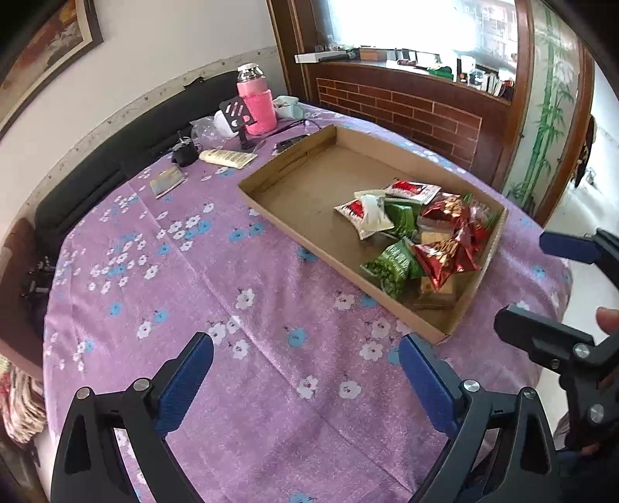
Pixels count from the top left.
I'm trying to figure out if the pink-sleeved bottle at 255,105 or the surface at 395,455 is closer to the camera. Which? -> surface at 395,455
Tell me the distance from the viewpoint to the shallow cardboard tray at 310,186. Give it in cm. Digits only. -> 32.5
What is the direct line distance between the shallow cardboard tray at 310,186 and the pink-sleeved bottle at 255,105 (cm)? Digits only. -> 30.5
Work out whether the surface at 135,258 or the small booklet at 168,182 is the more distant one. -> small booklet at 168,182
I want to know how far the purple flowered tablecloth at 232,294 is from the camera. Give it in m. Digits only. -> 0.261
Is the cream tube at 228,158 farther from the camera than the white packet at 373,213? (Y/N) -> Y
